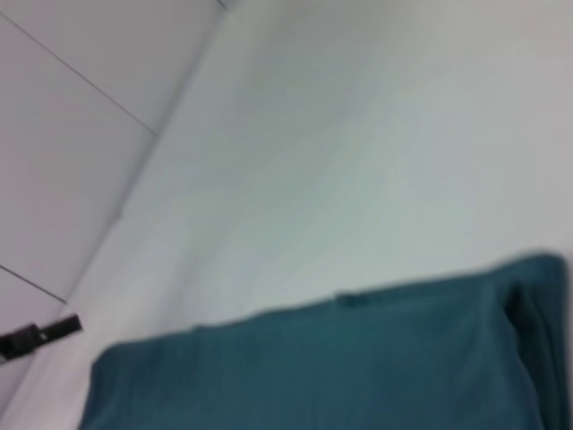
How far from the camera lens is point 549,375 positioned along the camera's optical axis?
0.875 feet

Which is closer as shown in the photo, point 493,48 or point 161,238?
point 493,48

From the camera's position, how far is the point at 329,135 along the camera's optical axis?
1.946ft

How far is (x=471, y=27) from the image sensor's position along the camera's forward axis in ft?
1.660

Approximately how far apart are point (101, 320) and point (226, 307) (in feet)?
1.055

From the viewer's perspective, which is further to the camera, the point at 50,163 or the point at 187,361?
the point at 50,163

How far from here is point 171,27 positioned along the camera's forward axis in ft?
3.838

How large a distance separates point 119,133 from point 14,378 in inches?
18.72

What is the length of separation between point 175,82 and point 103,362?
0.723m

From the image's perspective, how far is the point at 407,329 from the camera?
34.1 centimetres

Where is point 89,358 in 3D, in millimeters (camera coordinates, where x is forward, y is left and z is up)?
(741, 274, -192)

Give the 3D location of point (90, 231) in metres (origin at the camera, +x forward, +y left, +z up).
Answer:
(1.009, 0.371, -0.027)

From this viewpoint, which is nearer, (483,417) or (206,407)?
(483,417)

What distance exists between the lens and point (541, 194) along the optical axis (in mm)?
344

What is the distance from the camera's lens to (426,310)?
339 millimetres

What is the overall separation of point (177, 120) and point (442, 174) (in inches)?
30.34

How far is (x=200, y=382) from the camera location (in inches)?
18.84
